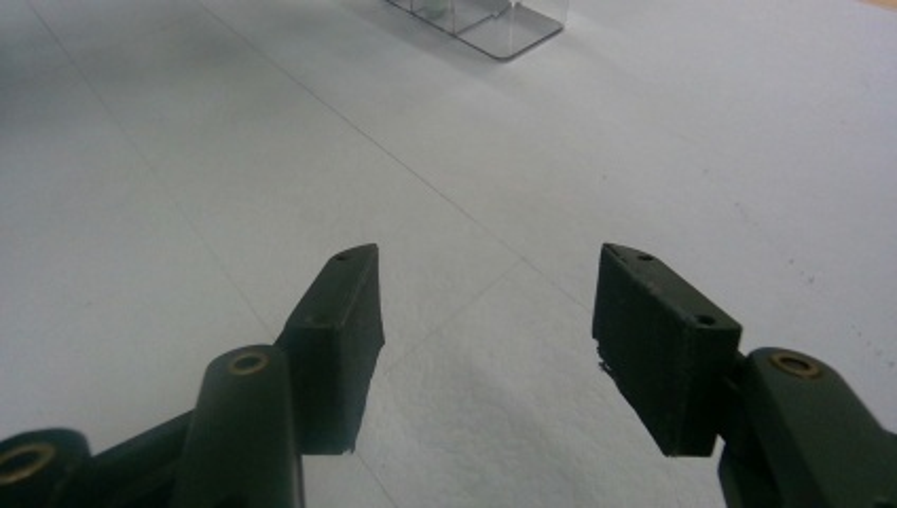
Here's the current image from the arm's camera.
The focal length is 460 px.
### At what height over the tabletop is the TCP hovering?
5.7 cm.

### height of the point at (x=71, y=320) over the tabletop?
0.0 cm.

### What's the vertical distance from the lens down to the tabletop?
15.2 cm.

